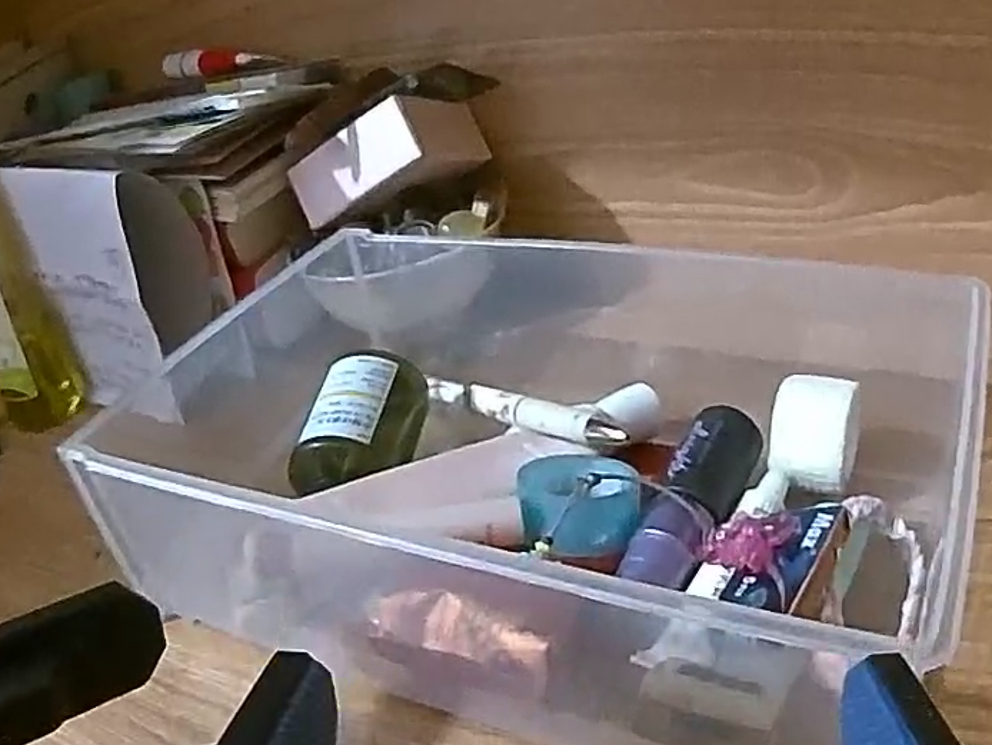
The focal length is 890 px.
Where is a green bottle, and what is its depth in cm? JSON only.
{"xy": [358, 416], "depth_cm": 29.5}
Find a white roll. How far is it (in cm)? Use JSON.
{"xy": [815, 431], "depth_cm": 27.8}
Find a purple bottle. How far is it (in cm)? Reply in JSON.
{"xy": [672, 538], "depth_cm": 25.2}
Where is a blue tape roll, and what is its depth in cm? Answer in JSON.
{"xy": [579, 502], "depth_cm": 26.4}
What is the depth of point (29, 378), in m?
0.408
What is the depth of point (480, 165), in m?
0.440
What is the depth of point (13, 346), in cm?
39.6
